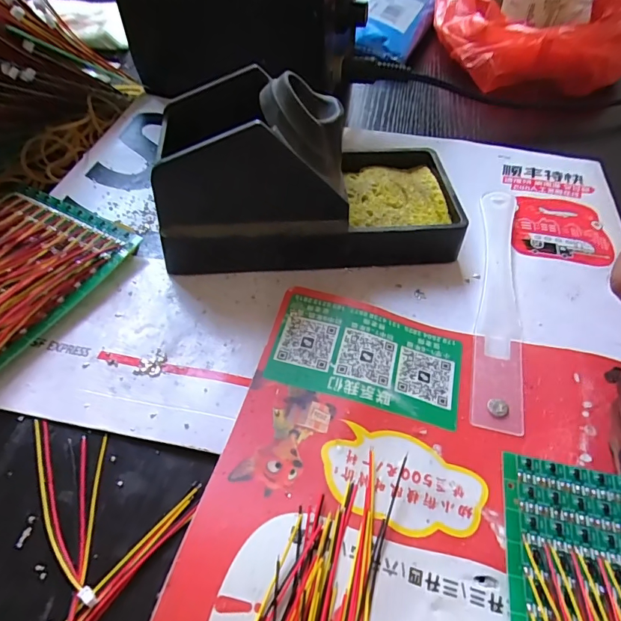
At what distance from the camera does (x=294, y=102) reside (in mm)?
174

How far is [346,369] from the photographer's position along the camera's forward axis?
0.586 ft

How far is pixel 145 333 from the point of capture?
192 millimetres

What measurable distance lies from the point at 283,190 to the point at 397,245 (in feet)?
0.215

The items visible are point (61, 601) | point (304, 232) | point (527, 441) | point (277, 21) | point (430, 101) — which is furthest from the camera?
point (430, 101)

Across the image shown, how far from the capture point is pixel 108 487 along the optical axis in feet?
0.504

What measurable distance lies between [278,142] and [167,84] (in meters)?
0.190

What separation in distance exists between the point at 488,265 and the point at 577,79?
246 mm

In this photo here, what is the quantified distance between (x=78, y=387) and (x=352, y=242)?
0.139 meters

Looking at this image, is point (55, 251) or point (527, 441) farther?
point (55, 251)

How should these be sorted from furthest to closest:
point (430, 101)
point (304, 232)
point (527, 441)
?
point (430, 101) > point (304, 232) > point (527, 441)

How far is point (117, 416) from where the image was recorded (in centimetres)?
16.7

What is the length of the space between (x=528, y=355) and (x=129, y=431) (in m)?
0.171

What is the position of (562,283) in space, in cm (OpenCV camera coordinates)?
(13.2, -1.4, 22.2)

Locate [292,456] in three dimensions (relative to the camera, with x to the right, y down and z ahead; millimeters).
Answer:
(-7, 54, 157)

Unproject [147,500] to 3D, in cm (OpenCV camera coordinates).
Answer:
(-5.9, 6.8, 15.2)

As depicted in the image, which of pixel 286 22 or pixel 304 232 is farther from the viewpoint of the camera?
pixel 286 22

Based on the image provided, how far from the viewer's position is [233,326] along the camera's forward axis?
7.72 inches

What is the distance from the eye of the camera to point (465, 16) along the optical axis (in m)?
0.367

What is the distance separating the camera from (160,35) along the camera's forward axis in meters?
0.286

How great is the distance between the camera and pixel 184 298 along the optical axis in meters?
0.205

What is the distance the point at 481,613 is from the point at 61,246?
23.2cm

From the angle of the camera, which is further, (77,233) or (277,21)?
(277,21)
